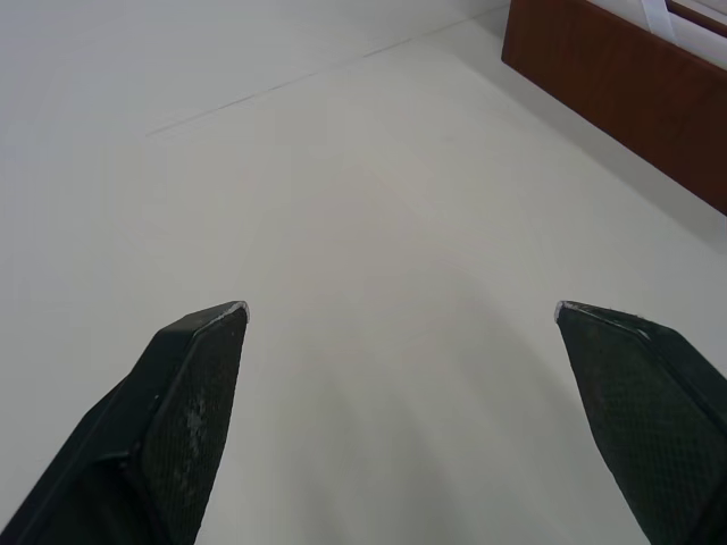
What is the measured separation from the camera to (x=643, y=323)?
2.95 inches

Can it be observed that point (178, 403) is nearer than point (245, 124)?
Yes

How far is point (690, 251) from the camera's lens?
0.610ft

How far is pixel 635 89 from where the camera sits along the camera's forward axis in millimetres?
205

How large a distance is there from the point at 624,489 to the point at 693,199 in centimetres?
17.9

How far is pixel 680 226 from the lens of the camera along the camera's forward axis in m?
0.194

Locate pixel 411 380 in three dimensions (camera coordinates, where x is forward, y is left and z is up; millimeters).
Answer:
(159, -18, -39)

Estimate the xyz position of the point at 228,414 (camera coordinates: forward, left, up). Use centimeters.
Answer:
(8.6, 2.6, -2.8)

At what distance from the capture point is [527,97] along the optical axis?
0.828 ft

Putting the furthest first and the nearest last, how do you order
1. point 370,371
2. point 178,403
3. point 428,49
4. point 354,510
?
1. point 428,49
2. point 370,371
3. point 354,510
4. point 178,403

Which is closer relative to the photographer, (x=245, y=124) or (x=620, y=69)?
(x=620, y=69)

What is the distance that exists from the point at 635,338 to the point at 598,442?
0.081 ft

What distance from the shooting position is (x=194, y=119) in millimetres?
265

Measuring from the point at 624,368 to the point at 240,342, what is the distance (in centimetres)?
7.3

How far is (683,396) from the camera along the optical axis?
0.061 meters

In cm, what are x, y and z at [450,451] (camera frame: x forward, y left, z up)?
(14.3, -2.8, -5.8)

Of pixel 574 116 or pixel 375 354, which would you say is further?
pixel 574 116

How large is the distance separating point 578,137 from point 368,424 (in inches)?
7.15

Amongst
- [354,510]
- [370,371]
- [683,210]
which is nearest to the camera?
[354,510]

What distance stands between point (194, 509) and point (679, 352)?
0.078 meters

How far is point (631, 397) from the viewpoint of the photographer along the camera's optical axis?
2.88 inches

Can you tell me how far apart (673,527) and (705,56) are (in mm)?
189

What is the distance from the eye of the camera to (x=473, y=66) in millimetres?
273
